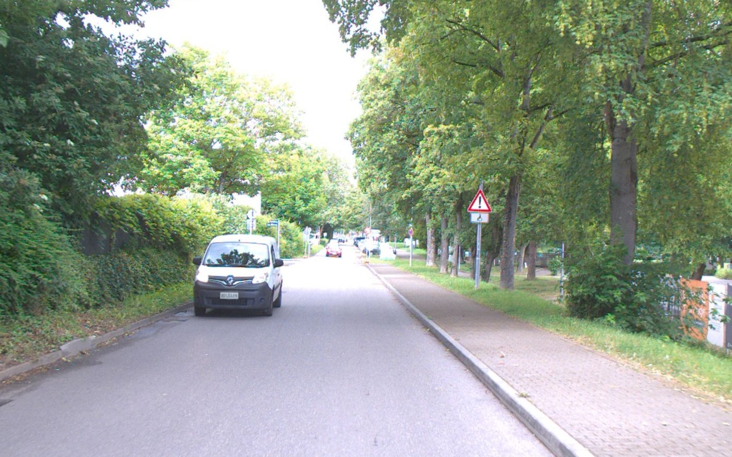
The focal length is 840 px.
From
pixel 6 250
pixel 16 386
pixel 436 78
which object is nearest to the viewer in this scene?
pixel 16 386

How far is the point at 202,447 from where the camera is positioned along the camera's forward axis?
22.1ft

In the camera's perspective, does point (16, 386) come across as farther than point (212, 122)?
No

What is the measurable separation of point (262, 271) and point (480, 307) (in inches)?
222

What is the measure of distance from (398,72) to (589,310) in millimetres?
26663

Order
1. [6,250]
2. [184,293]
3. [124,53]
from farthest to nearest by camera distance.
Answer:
[184,293], [124,53], [6,250]

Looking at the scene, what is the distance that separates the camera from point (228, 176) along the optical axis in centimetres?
5929

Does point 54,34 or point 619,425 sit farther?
point 54,34

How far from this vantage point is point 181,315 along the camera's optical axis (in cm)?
1899

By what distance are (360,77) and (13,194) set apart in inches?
1284

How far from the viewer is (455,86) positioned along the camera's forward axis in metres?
26.6

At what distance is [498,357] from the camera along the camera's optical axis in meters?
11.2

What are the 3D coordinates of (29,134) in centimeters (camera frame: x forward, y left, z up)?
(1244, 494, 132)

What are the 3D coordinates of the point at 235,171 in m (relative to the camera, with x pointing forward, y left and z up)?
(60.52, 9.36, 3.90)

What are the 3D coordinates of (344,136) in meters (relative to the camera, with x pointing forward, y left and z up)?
(44.38, 1.12, 4.58)

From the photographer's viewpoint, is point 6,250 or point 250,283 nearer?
point 6,250

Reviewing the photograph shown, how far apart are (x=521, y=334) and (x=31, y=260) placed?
7743 millimetres

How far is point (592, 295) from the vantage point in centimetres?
1769

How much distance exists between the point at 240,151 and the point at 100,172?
43.3 m

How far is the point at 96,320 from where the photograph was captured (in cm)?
1484

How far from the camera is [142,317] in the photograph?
16561 mm

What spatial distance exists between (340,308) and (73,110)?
10756mm

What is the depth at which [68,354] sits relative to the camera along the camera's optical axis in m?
11.6
